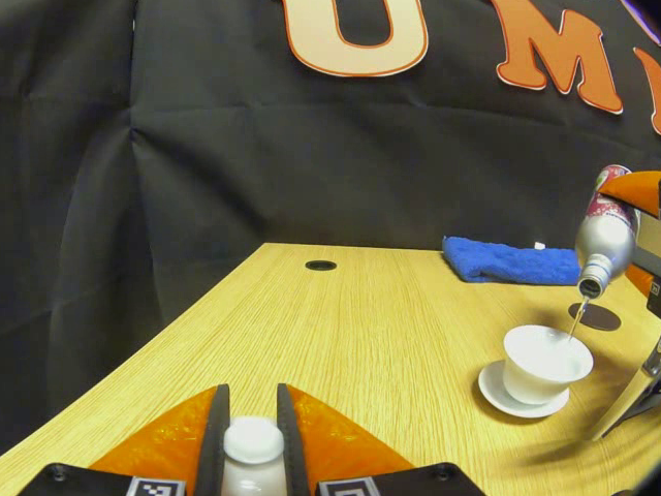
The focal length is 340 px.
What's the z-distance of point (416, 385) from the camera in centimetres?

25.3 cm

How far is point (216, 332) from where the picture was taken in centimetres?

32.1 cm

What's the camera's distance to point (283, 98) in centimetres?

60.0 cm

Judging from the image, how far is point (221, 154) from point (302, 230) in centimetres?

24.9 cm

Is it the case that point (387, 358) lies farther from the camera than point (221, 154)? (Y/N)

N

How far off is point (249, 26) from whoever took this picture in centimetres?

54.8 cm

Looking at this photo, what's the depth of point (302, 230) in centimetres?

69.0 cm

